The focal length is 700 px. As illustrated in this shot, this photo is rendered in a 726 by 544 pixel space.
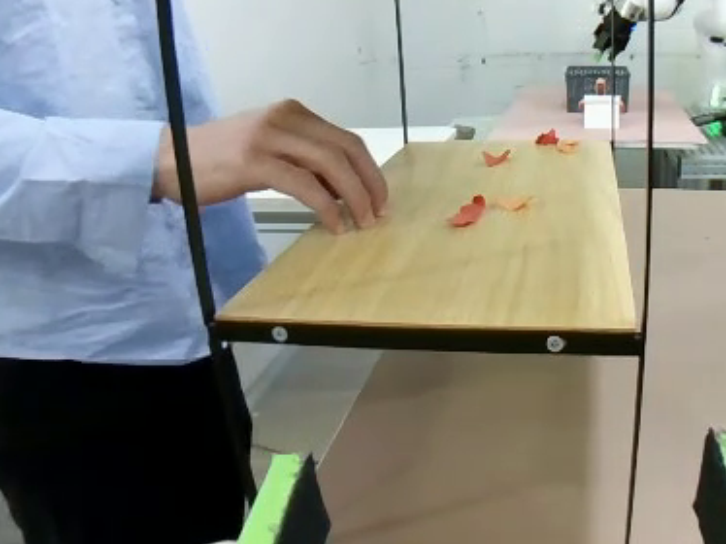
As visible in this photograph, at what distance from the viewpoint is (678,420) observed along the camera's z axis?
1.563 feet

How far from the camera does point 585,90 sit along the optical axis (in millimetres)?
2091

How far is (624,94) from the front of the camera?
2084mm

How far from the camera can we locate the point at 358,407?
21.63 inches

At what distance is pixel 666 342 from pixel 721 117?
1.920 metres

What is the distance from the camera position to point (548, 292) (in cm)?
32.9

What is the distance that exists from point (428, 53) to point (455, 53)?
0.470 ft

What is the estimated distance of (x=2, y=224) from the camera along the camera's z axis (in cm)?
39.1

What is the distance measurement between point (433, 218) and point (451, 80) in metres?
3.267

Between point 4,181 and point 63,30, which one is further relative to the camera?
point 63,30

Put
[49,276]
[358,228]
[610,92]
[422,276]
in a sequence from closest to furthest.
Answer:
[422,276], [358,228], [49,276], [610,92]

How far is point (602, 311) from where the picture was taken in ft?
0.991

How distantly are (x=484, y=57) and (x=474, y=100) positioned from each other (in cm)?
23.1

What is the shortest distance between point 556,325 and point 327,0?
289.5 cm

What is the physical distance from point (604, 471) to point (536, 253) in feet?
0.553

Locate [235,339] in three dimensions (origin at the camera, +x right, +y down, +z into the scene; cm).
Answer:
(-6.3, 3.3, 34.2)

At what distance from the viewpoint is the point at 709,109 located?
2.246 meters

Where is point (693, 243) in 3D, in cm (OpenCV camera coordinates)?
(40.1, -3.3, 79.0)

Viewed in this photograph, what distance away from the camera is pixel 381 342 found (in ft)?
1.050

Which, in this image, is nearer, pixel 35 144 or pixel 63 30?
pixel 35 144

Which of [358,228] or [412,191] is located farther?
[412,191]

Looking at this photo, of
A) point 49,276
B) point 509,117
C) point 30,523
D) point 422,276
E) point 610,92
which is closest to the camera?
point 422,276

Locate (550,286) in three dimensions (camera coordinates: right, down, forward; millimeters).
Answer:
(91, 7, 335)
